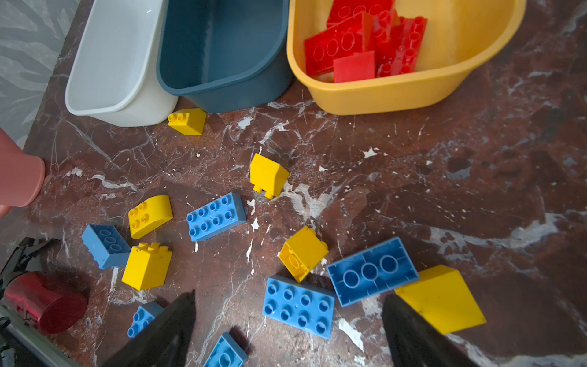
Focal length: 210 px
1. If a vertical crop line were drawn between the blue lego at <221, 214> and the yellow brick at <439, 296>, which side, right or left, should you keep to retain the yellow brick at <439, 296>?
right
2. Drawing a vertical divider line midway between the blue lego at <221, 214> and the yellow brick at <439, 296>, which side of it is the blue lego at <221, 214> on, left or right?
left
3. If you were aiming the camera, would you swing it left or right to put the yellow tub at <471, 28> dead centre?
right
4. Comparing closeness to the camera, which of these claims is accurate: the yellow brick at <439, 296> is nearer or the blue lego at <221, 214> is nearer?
the yellow brick is nearer
